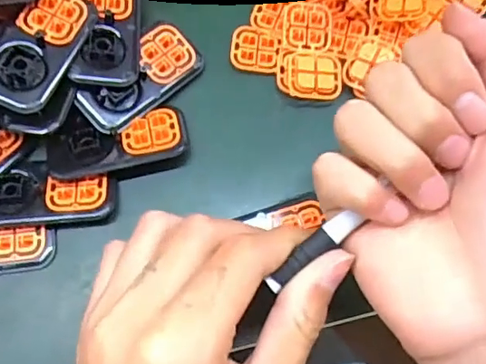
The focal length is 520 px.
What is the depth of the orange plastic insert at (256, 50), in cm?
31.2
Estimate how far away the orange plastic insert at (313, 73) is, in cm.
30.1
